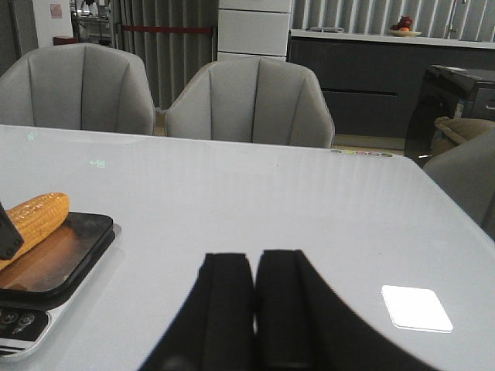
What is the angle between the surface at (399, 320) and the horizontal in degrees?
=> 0°.
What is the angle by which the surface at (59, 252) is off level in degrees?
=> 1°.
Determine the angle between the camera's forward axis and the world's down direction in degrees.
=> 66°.
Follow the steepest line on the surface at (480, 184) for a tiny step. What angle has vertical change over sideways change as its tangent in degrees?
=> 82°.
